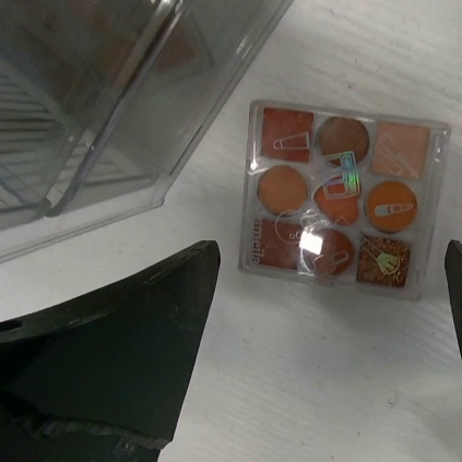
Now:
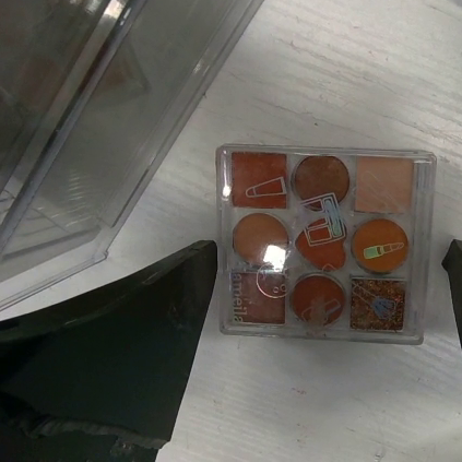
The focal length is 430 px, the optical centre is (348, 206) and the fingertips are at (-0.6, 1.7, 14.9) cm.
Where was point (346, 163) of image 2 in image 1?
[367, 126]
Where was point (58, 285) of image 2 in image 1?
[121, 222]
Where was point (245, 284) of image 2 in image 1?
[264, 229]
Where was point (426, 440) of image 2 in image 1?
[437, 392]
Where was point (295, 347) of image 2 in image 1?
[315, 295]
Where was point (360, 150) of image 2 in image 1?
[382, 115]
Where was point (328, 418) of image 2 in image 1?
[346, 364]
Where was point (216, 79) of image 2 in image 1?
[266, 44]
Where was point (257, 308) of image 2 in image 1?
[273, 251]
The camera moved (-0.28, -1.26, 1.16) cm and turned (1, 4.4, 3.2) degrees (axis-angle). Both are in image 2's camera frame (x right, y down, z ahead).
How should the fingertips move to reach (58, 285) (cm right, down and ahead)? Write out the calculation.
Match in image 1: (121, 222)
Lens distortion: small
Corrected for the turn = (121, 222) rotated by (-1, -4.4, -3.2) degrees = (78, 245)
Disparity in y = 245 - 285 = -40 px
Pixels from centre = 245 - 206 = 39 px
Depth = (focal length × move down - pixels from centre × move ahead) / disparity = (430 × (-1.26) - 39 × 1.16) / (-40) = (-541.8 - 45.24) / (-40) = -587.04 / (-40) = 14.7 cm
Right of the camera ≈ -10.1 cm
Down from the camera ≈ 2.8 cm
From the fingertips = (right, down, depth) - fingertips = (-10.1, 2.8, 14.7) - (-0.6, 1.7, 14.9) = (-9.5, 1.1, -0.2) cm
Between the fingers? no
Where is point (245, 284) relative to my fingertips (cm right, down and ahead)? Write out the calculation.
Match in image 1: (264, 229)
Lens distortion: small
Corrected for the turn = (264, 229) rotated by (-1, -4.4, -3.2) degrees = (231, 243)
Disparity in y = 243 - 284 = -41 px
Pixels from centre = 243 - 206 = 37 px
Depth = (focal length × move down - pixels from centre × move ahead) / disparity = (430 × (-1.26) - 37 × 1.16) / (-41) = (-541.8 - 42.92) / (-41) = -584.72 / (-41) = 14.3 cm
Right of the camera = (x - centre x) × depth / focal length = (245 - 348) × 14.3 / 430 = -3.4 cm
Down from the camera = (y - centre y) × depth / focal length = (284 - 206) × 14.3 / 430 = 2.6 cm
From the fingertips = (right, down, depth) - fingertips = (-3.4, 2.6, 14.3) - (-0.6, 1.7, 14.9) = (-2.8, 0.9, -0.6) cm
Between the fingers? maybe
